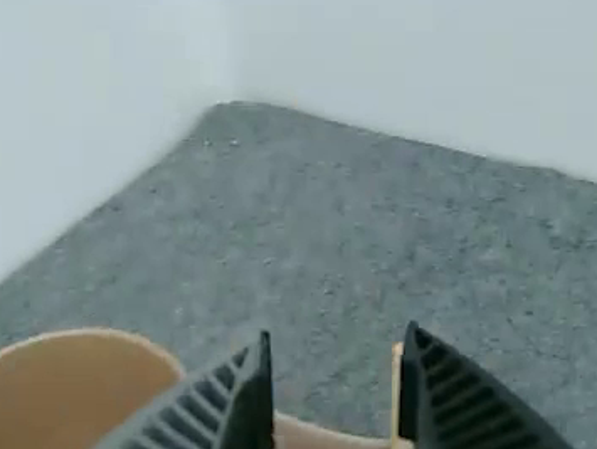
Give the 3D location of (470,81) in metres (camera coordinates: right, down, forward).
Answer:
(0.137, -0.114, 0.602)

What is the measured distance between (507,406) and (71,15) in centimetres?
51.5

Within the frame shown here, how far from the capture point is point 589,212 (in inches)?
21.77

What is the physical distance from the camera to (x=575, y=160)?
598 millimetres

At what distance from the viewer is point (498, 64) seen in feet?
1.91

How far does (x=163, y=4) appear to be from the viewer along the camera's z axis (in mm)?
620

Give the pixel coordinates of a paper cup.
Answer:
(29,427)

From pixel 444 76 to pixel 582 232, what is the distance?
167 mm

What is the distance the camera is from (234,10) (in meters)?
0.67

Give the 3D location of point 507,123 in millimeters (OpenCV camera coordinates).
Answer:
(168, -81, 608)

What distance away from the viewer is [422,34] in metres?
0.60

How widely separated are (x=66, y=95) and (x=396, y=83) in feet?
0.86

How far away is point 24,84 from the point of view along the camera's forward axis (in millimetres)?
533

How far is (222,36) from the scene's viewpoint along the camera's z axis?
0.70m
